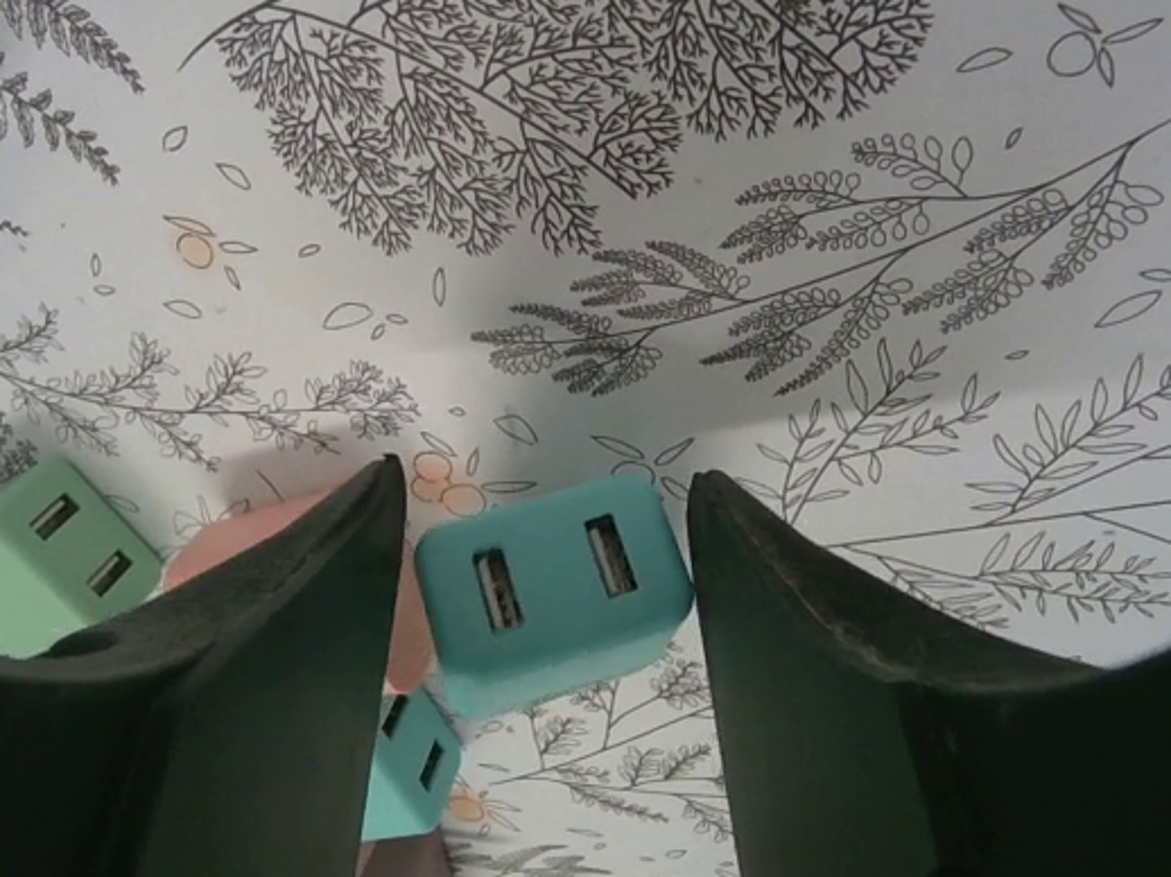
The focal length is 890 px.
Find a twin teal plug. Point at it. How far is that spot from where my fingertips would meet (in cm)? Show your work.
Where the fingertips would meet: at (545, 486), depth ≈ 14.9 cm
Twin teal plug: at (419, 749), depth ≈ 20.7 cm
Forward = object depth − fingertip depth = 20.7 − 14.9 = 5.8 cm
Right of the fingertips ≈ -3.0 cm
Down from the fingertips ≈ 6.9 cm
Straight-line distance = √(forward² + right² + down²) = √(5.8² + (-3.0)² + 6.9²) = 9.5 cm
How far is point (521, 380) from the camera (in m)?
0.17
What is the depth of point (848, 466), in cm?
15.8
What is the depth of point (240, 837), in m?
0.07
